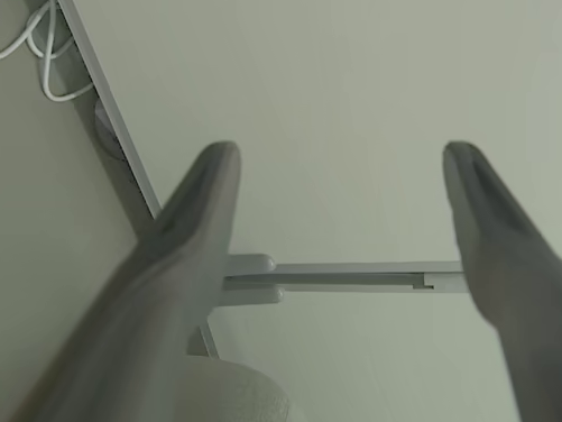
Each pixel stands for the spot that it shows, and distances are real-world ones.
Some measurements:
The vector from the spot at (44, 258) to the spot at (402, 372) has a length of 27.1 inches.
Looking at the spot at (402, 372) and the spot at (436, 98), the camera sits closer to the spot at (436, 98).
The estimated depth of the spot at (342, 350) from the camera is 43.9 inches.
The range offset of the spot at (44, 258) beyond the spot at (447, 83) is 5.2 inches.
Measured from the camera, the spot at (116, 78) is 30.8 inches away.
